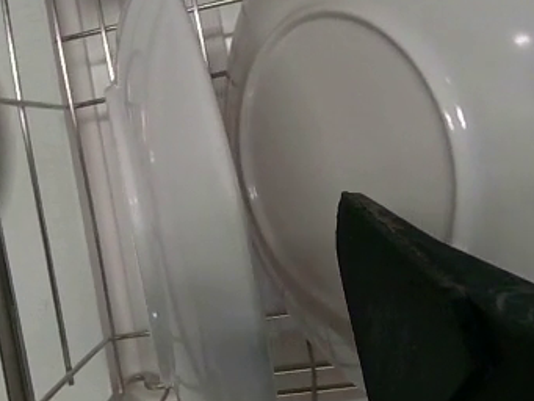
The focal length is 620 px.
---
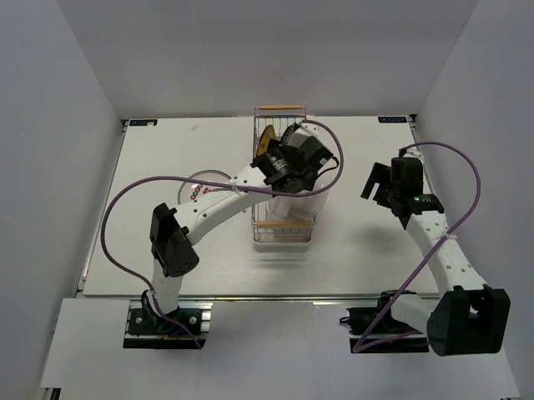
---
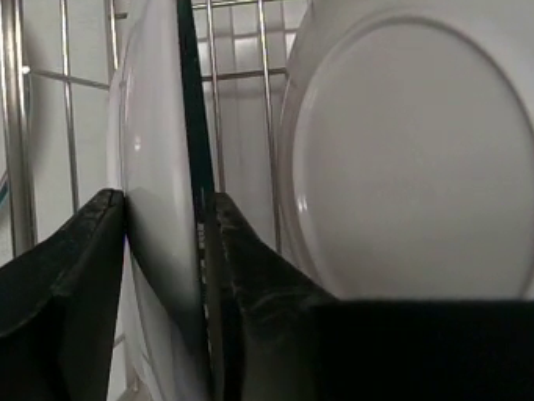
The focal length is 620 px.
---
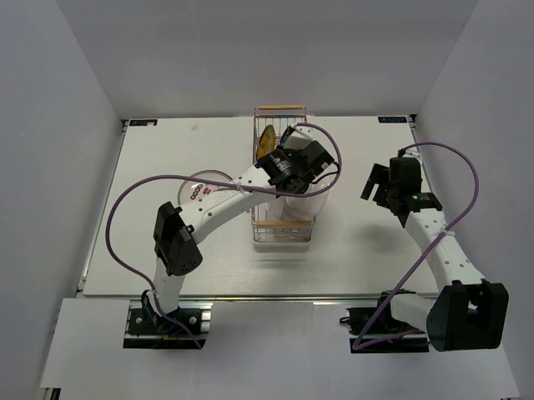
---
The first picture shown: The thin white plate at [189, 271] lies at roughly 16.0 centimeters from the camera.
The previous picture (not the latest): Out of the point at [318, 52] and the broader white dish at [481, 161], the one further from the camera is the point at [318, 52].
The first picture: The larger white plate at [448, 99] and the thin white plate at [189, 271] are 8.7 centimeters apart.
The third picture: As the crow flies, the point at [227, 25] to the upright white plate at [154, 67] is 20.3 centimeters.
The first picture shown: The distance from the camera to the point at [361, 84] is 20.2 centimeters.
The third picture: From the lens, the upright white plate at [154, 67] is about 13.9 centimeters away.
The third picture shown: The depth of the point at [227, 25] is 33.1 centimeters.
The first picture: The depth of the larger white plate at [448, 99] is 17.9 centimeters.
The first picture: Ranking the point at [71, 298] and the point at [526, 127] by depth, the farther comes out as the point at [71, 298].
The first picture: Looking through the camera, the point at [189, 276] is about 16.0 centimeters away.
